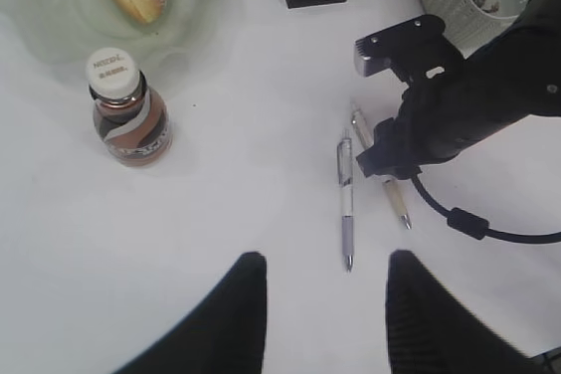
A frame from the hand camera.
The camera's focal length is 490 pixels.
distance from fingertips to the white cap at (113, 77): 25.9 cm
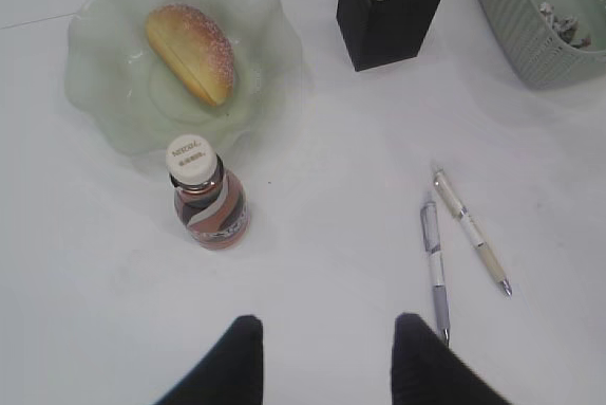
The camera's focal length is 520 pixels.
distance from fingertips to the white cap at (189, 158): 25.1 cm
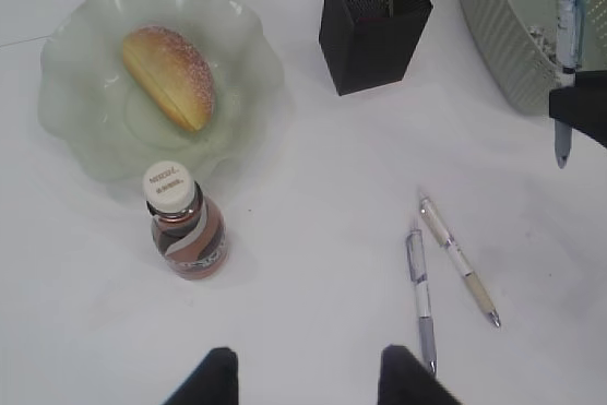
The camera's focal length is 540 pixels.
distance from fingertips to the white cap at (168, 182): 25.0 cm
